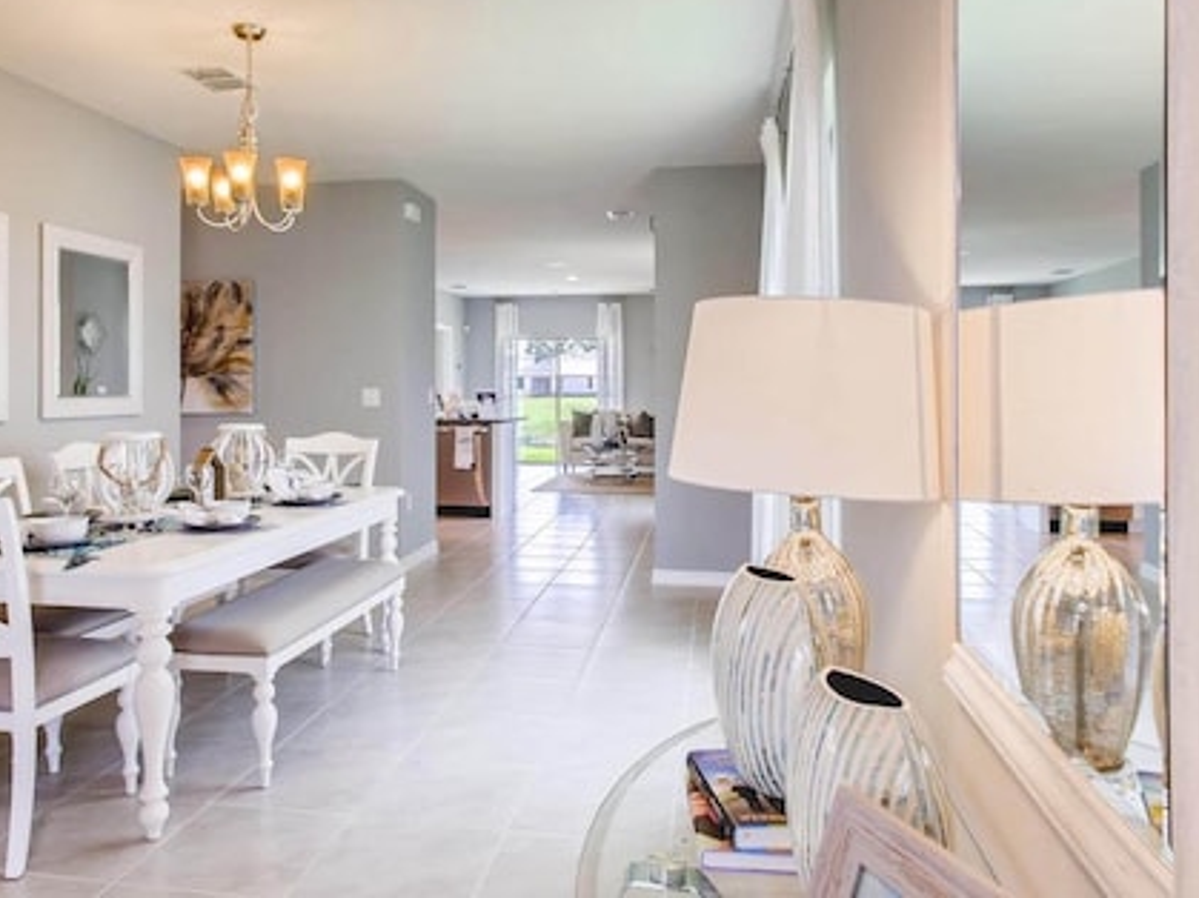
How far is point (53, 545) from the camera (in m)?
2.713
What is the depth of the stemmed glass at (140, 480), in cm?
314.6
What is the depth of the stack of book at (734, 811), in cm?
117.1
